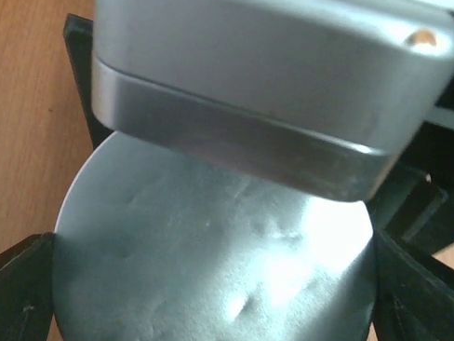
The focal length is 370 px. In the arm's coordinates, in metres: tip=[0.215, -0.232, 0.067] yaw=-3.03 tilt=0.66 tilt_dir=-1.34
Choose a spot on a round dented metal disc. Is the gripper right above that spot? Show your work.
Round dented metal disc: pixel (186, 252)
Where the gripper would land: (211, 258)
Gap right in the picture ≈ -0.005 m
Gap up in the picture ≈ 0.003 m
Picture right, in the arm's axes = (cos(yaw), sin(yaw)) = (cos(-3.03), sin(-3.03)) = (-0.994, -0.111)
Picture up, in the arm's axes = (-sin(yaw), cos(yaw)) = (0.111, -0.994)
Move = gap right × picture right + gap up × picture up = -0.005 × (-0.994, -0.111) + 0.003 × (0.111, -0.994) = (0.005, -0.002) m
Goal = tip + move = (0.215, -0.232) + (0.005, -0.002) = (0.220, -0.234) m
Distance to move = √(0.005² + (-0.002)²) = 0.005 m
Lined up (within 0.02 m)? 0.005 < 0.02, so yes
